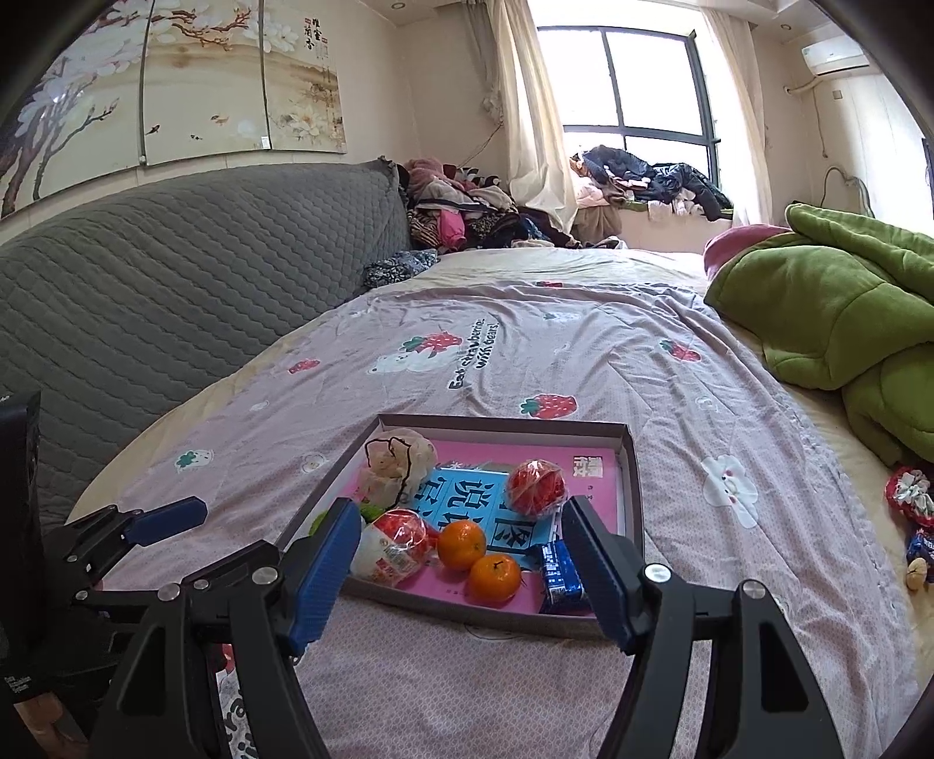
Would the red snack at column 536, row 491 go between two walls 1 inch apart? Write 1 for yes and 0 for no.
0
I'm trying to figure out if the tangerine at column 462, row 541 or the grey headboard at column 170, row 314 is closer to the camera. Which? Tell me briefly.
The tangerine is nearer the lens.
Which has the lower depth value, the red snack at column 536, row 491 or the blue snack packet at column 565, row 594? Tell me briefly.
The blue snack packet is closer to the camera.
